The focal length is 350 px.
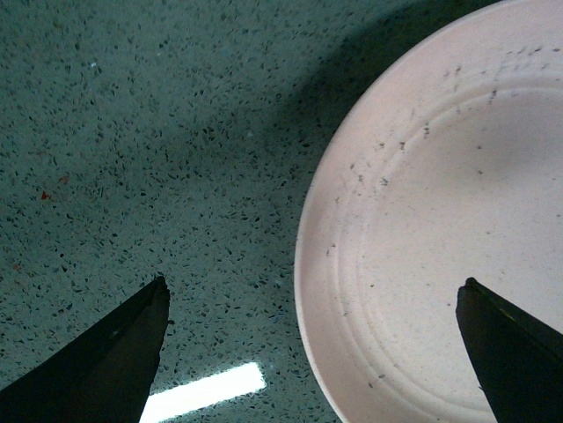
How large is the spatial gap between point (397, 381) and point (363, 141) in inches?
4.71

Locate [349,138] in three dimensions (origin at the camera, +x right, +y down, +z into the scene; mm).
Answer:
(28, -32, 145)

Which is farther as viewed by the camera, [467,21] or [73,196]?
[73,196]

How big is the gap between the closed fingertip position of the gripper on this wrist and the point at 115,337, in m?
0.05

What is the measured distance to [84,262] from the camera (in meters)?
0.17

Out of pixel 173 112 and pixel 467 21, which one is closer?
pixel 467 21

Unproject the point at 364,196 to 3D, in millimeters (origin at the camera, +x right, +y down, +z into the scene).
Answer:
(40, -10, 167)

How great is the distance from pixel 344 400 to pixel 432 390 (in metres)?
0.05

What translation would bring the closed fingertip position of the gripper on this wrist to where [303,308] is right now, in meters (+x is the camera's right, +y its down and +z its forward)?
(0.001, 0.018, 0.047)

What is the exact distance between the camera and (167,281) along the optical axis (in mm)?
175

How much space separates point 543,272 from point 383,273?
7.9 centimetres

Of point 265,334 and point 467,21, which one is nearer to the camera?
point 467,21

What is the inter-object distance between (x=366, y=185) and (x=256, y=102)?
0.07 metres

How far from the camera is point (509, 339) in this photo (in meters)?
0.08

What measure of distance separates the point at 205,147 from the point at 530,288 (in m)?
0.17

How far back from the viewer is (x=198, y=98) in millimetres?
167

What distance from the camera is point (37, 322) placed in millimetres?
176

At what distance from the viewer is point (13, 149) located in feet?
0.56

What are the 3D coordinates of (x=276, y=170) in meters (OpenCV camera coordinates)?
(-0.002, -0.022, 0.170)

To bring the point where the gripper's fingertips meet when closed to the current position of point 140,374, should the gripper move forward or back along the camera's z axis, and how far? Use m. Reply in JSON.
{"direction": "back", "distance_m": 0.019}

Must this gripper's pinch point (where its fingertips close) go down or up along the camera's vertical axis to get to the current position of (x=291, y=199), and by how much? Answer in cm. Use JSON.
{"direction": "up", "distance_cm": 3.0}

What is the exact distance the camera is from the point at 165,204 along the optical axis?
6.75 inches

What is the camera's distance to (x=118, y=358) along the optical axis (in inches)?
2.84

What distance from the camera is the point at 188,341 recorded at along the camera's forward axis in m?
0.18

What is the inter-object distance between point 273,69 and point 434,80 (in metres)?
0.07
